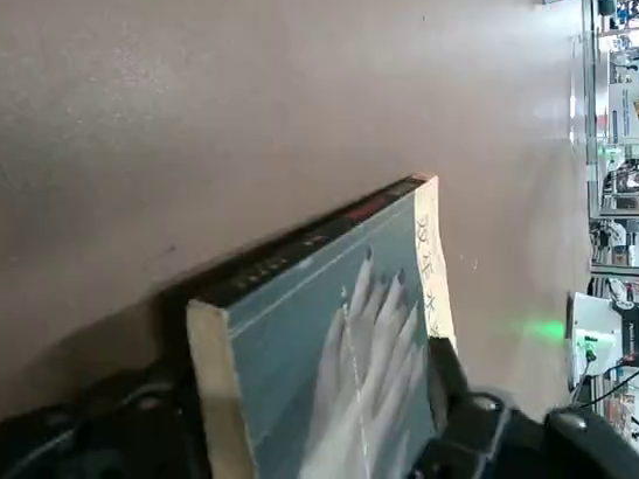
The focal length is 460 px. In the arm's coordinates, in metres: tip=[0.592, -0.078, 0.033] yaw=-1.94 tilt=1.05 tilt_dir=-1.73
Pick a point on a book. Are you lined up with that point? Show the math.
Book: at (331, 304)
Where the gripper would land if lowered vertically: (324, 350)
Error right in the picture: about 0.006 m
Error up in the picture: about 0.016 m
Picture right, in the arm's axes = (cos(yaw), sin(yaw)) = (cos(-1.94), sin(-1.94)) = (-0.361, -0.933)
Picture up, in the arm's axes = (-sin(yaw), cos(yaw)) = (0.933, -0.361)
Move = error right * picture right + error up * picture up = 0.006 * (-0.361, -0.933) + 0.016 * (0.933, -0.361) = (0.013, -0.011) m
Goal = tip + move = (0.592, -0.078) + (0.013, -0.011) = (0.605, -0.089) m
Distance to move = sqrt(0.013^2 + (-0.011)^2) = 0.017 m
Lined up (within 0.02 m)? 0.017 < 0.02, so yes
